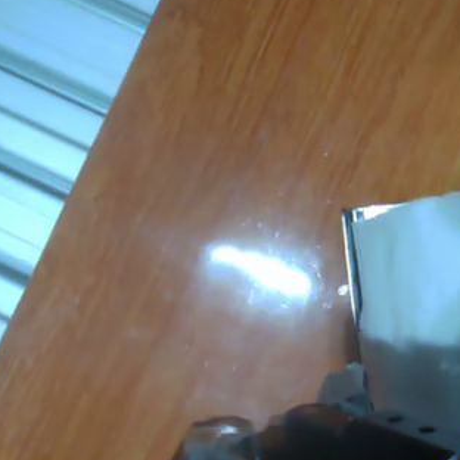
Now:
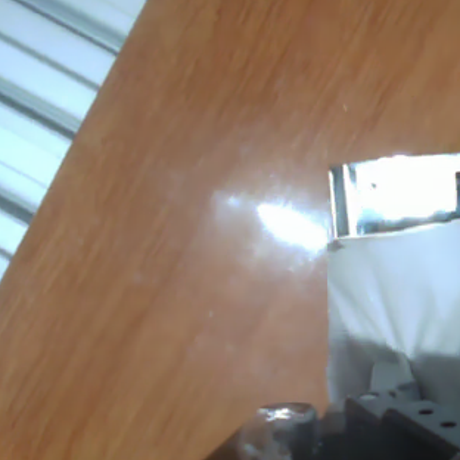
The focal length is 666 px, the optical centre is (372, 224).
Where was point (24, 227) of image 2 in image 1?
[21, 290]
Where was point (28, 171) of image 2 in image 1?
[23, 235]
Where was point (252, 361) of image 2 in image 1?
[251, 406]
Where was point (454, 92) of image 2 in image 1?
[428, 133]
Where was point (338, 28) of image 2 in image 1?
[314, 81]
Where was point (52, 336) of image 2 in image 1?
[51, 396]
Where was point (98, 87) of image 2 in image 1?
[88, 148]
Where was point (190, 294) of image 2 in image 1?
[187, 343]
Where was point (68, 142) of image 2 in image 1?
[61, 203]
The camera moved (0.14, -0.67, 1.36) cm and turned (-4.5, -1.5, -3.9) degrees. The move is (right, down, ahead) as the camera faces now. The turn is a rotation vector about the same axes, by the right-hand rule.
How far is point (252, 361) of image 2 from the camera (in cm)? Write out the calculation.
Same point in image 1: (251, 406)
Lens distortion: small
Corrected for the turn = (251, 406) rotated by (4.5, 1.5, 3.9) degrees = (261, 342)
Disparity in y = 342 - 361 = -19 px
Pixels from centre = 342 - 224 = 118 px
Depth = (focal length * move down - pixels from centre * move ahead) / disparity = (666 * (-0.67) - 118 * 1.36) / (-19) = (-446.22 - 160.48) / (-19) = -606.7 / (-19) = 31.9 cm
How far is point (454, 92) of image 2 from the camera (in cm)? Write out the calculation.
Same point in image 1: (428, 133)
Lens distortion: small
Corrected for the turn = (428, 133) rotated by (4.5, 1.5, 3.9) degrees = (454, 83)
Disparity in y = 83 - 92 = -9 px, too small to triangulate
Depth: about 30.7 cm
